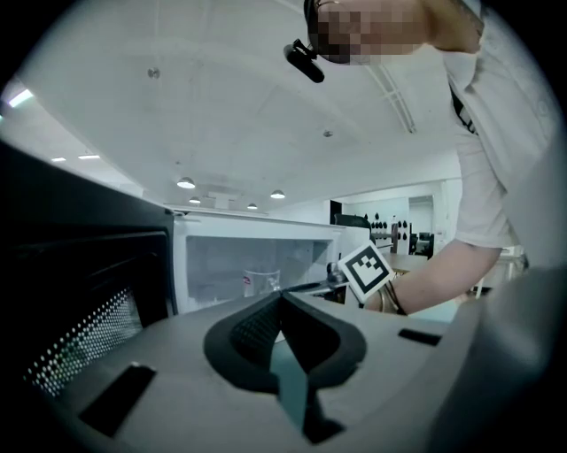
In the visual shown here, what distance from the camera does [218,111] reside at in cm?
214.8

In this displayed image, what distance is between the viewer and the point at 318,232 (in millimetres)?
253

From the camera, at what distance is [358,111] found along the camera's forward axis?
2045 millimetres

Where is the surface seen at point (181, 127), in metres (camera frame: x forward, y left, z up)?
(2.249, 2.402, 2.313)

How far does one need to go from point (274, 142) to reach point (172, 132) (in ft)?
8.79

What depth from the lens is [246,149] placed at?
360.5 cm

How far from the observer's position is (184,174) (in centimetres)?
420.0

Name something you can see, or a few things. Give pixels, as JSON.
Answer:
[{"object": "cup", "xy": [260, 283]}]

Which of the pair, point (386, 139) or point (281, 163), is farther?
point (281, 163)

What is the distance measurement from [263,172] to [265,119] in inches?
95.91

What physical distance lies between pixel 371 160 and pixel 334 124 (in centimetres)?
132.4

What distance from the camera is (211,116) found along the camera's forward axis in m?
2.24

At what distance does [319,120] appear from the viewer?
2521 millimetres

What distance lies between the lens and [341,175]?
3.66 meters

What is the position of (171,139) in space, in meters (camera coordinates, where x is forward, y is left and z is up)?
(2.437, 2.848, 2.210)

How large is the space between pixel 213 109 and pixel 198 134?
2.919ft

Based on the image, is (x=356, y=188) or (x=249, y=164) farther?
(x=249, y=164)

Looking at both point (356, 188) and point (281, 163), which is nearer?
point (356, 188)
